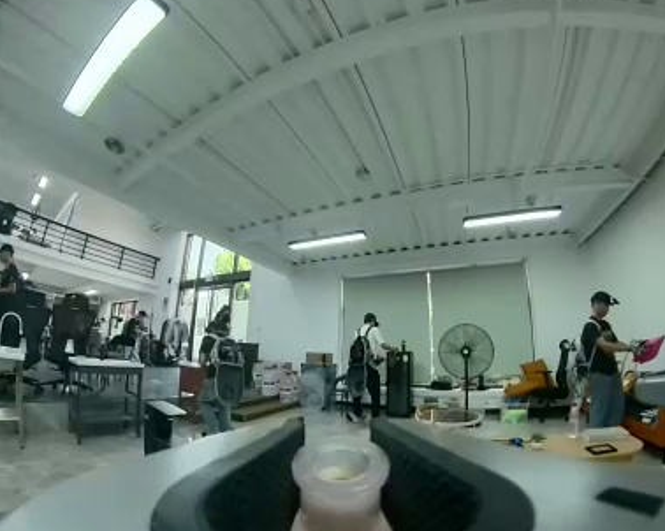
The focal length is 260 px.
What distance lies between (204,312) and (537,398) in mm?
9009

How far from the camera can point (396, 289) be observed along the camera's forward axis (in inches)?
260.90

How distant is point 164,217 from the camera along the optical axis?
4.203 m

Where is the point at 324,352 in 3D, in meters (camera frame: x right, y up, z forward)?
(-0.215, -2.303, 6.783)

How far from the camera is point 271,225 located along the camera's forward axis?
506.3 centimetres

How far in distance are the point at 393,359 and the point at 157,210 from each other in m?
5.460

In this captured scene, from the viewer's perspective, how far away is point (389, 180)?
3.724 meters

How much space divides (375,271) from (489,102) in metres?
4.835

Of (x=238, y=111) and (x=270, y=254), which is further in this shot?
(x=270, y=254)

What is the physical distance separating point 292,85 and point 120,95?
76.97 inches

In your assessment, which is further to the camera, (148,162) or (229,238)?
(229,238)

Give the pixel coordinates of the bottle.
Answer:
(342,498)

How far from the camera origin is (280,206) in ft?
14.887

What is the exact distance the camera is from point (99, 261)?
6187mm

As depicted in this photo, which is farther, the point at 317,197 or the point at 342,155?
the point at 317,197

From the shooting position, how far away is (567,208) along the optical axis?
3937 millimetres

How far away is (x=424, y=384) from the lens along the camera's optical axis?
19.075ft

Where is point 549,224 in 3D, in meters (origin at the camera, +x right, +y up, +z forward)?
(4.519, 0.925, 4.605)
